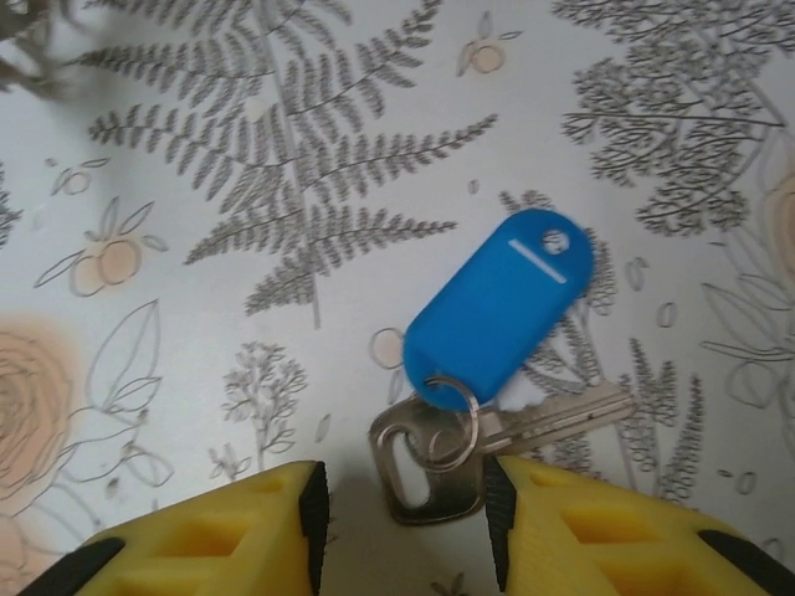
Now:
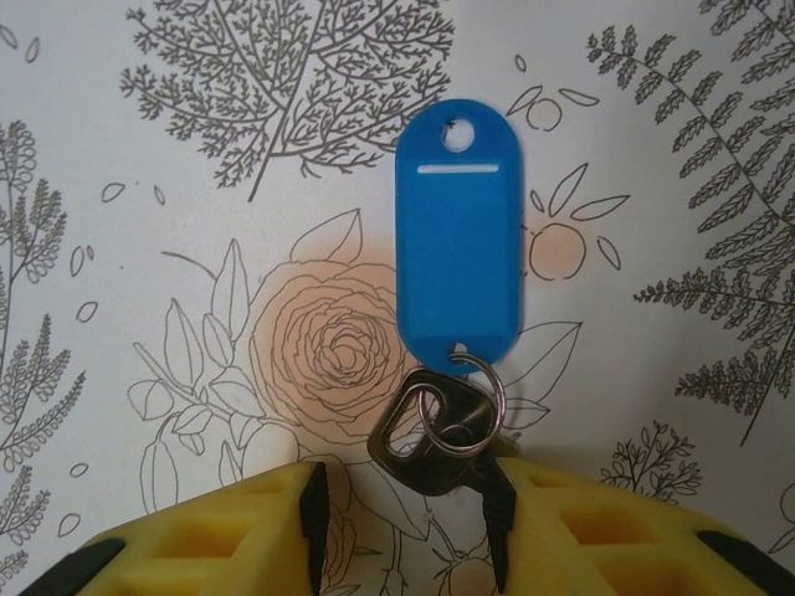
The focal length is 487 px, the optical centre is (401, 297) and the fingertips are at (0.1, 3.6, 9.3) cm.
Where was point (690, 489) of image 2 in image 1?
[298, 385]
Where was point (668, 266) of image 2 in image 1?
[197, 232]
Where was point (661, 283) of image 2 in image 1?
[199, 244]
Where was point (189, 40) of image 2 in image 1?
out of view
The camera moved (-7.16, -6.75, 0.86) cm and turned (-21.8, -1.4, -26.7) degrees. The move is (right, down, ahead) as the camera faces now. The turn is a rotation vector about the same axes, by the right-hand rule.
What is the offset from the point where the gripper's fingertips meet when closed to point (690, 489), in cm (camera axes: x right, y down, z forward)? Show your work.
Same point in image 1: (298, 385)
Lens distortion: small
With the camera's turn undone = (298, 385) rotated by (21.8, 1.4, 26.7) degrees = (322, 150)
Disparity in x = 322 - 690 = -368 px
Pixels from centre = 322 - 401 = -79 px
Depth = (focal length * move right - pixels from centre * move ahead) / disparity = (487 * (-7.16) - (-79) * 0.86) / (-368) = (-3486.92 - (-67.94)) / (-368) = -3418.98 / (-368) = 9.3 cm
Right of the camera = (x - centre x) * depth / focal length = (690 - 401) * 9.3 / 487 = 5.5 cm
Down from the camera = (y - centre y) * depth / focal length = (489 - 297) * 9.3 / 487 = 3.7 cm
From the fingertips = (right, down, depth) - fingertips = (5.5, 3.7, 9.3) - (0.1, 3.6, 9.3) = (5.4, 0.1, 0.0) cm
Would closing now pinch that exact spot? no
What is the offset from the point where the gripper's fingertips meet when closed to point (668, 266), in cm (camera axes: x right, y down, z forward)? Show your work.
Same point in image 1: (197, 232)
Lens distortion: small
With the camera's turn undone = (197, 232) rotated by (21.8, 1.4, 26.7) degrees = (283, -72)
Disparity in x = 283 - 668 = -385 px
Pixels from centre = 283 - 401 = -118 px
Depth = (focal length * move right - pixels from centre * move ahead) / disparity = (487 * (-7.16) - (-118) * 0.86) / (-385) = (-3486.92 - (-101.48)) / (-385) = -3385.44 / (-385) = 8.8 cm
Right of the camera = (x - centre x) * depth / focal length = (668 - 401) * 8.8 / 487 = 4.8 cm
Down from the camera = (y - centre y) * depth / focal length = (266 - 297) * 8.8 / 487 = -0.6 cm
From the fingertips = (right, down, depth) - fingertips = (4.8, -0.6, 8.8) - (0.1, 3.6, 9.3) = (4.7, -4.2, -0.5) cm
Would closing now pinch that exact spot? no
